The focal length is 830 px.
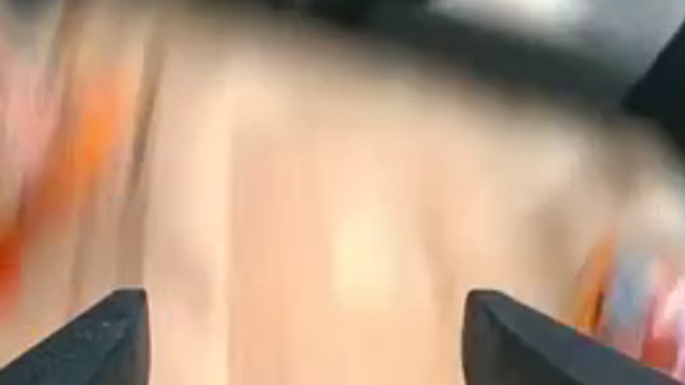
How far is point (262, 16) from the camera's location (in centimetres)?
46.1

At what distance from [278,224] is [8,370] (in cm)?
27.2

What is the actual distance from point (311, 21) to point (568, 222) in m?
0.175

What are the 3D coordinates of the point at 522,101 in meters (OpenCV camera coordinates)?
(0.107, -0.056, 0.522)

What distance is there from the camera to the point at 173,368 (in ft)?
0.900

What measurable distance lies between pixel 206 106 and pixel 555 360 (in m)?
0.322

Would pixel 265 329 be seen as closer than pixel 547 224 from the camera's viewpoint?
Yes

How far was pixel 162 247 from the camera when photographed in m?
0.313

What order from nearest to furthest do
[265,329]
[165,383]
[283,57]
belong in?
[165,383], [265,329], [283,57]

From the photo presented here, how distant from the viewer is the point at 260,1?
45.8 centimetres

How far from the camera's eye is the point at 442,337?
1.112 ft

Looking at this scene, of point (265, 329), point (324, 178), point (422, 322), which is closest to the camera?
point (265, 329)

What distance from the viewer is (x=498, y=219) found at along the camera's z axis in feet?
1.371

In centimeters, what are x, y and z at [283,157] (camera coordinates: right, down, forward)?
(-2.8, -1.6, 38.6)

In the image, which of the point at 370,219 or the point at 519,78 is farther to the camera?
the point at 519,78

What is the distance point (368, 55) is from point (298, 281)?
19.6 centimetres

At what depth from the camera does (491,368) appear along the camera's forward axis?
99 millimetres

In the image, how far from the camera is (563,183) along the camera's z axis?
0.468m

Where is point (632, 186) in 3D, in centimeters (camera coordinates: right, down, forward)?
(16.3, -0.4, 49.9)

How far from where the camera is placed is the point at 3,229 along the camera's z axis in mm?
247

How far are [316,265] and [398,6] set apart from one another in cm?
22.3

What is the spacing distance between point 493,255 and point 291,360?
13.3cm

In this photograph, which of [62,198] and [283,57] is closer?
[62,198]
